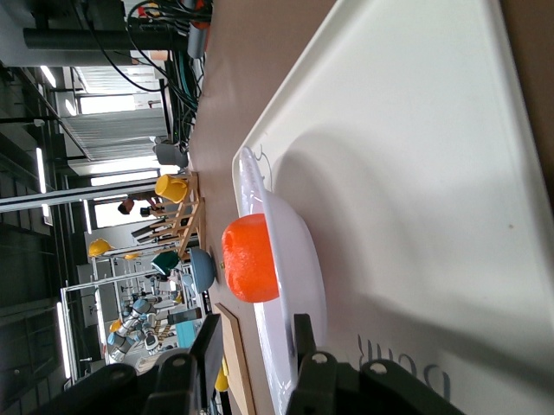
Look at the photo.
What's the distance to point column 523, row 345 from the camera position? roughly 111mm
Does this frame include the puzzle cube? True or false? false
Give the pixel coordinates of a plate. column 298, row 252
